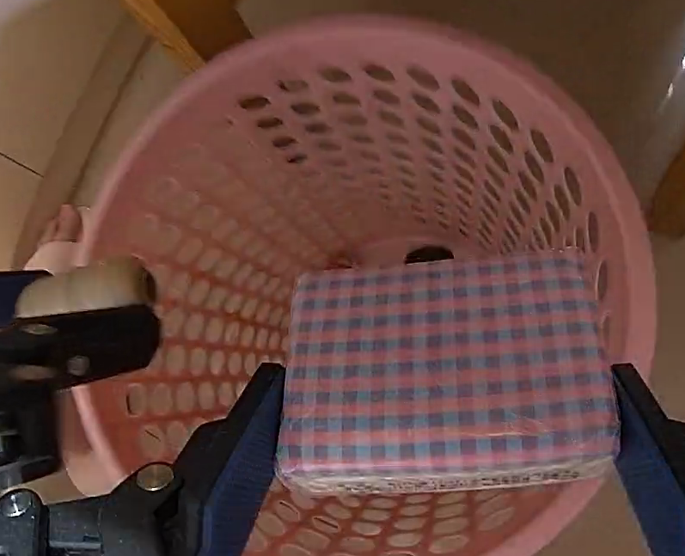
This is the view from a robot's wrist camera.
Prompt: Find a pink-and-blue checked packet and give the pixel.
Response: <449, 359>

